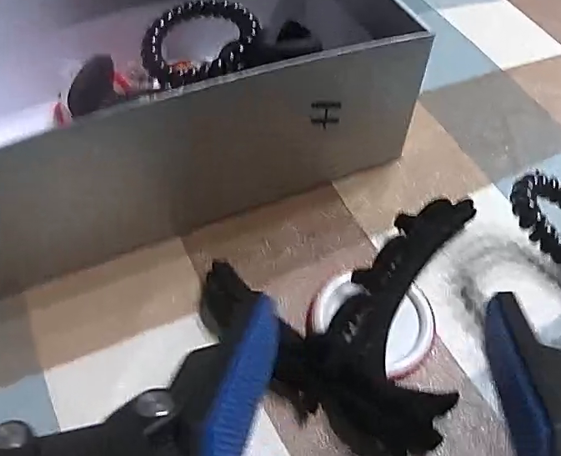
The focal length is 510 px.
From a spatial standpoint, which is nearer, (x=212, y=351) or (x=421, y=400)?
(x=212, y=351)

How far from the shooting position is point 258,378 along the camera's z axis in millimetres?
105

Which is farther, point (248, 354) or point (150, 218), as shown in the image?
point (150, 218)

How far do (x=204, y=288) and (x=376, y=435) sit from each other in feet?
0.25

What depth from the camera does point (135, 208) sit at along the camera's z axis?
166 mm

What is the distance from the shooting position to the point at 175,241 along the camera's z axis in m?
0.19

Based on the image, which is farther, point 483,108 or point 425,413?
point 483,108

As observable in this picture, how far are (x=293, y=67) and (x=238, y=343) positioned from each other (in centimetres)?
8.5

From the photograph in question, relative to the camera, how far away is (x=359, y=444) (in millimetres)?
145

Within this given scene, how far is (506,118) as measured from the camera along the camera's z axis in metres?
0.23

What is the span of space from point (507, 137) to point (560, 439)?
0.19 meters

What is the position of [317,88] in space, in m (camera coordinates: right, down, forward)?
(0.011, -0.044, 0.159)

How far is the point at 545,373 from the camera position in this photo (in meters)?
0.08

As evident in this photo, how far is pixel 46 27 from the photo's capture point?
19.3 cm

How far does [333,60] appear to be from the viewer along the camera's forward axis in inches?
5.96

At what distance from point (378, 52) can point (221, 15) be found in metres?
0.09

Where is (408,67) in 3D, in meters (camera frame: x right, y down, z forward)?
(0.044, -0.056, 0.169)
